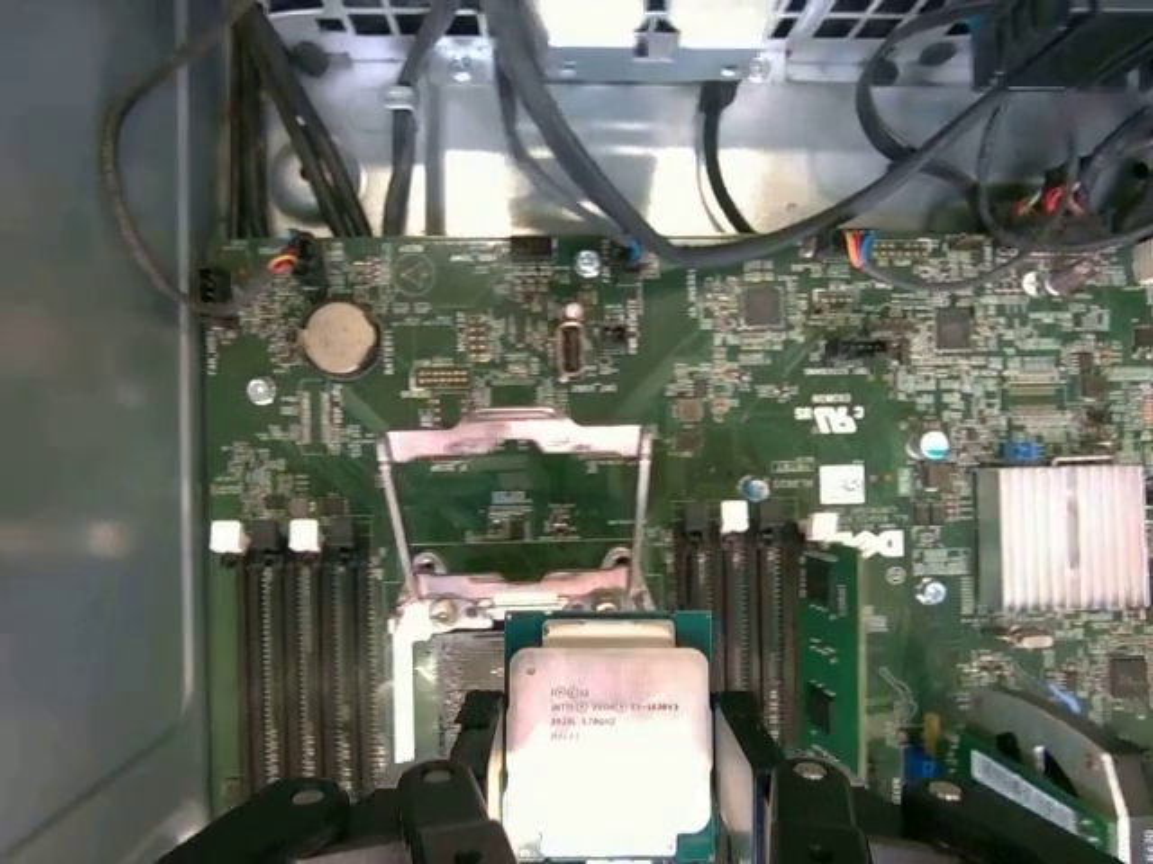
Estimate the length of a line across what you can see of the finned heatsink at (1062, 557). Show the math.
Real size ≈ 4.1 cm
Edges: (1061, 467), (1064, 609)
Apparent size = √((1064 - 1061)² + (609 - 467)²) = 142 px
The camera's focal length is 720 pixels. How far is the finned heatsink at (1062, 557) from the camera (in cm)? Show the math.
Depth = focal length · real size / apparent size = 720 · 4.1 / 142 = 20.8 cm
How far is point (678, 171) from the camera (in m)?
0.22
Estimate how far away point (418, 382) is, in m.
0.21
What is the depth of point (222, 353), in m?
0.20
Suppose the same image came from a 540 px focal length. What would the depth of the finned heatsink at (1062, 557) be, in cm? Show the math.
Depth = focal length · real size / apparent size = 540 · 4.1 / 142 = 15.6 cm
